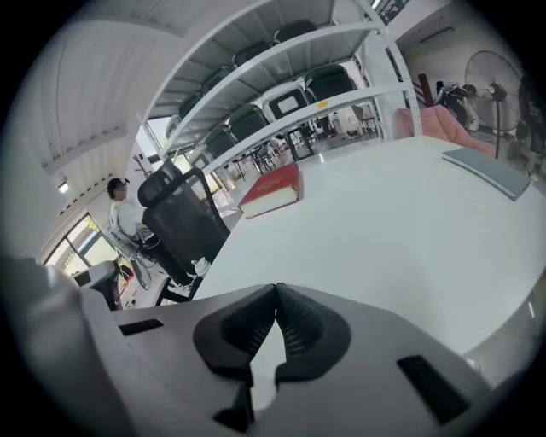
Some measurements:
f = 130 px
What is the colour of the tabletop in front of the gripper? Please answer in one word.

White

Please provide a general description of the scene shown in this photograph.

The photograph shows an indoor workspace seen through a wide-angle lens, with a gripper in the foreground above a table holding a couple of flat or book-like objects. Behind the table are shelves holding several containers, and a large fan is visible on the right. A person wearing a cap stands on the left, near a mesh-backed office chair.

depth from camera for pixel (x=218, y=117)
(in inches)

Approx. 43.1 inches

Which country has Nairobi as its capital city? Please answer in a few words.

Kenya

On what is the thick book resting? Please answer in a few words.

On the table

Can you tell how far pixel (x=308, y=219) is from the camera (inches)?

Approx. 10.2 inches

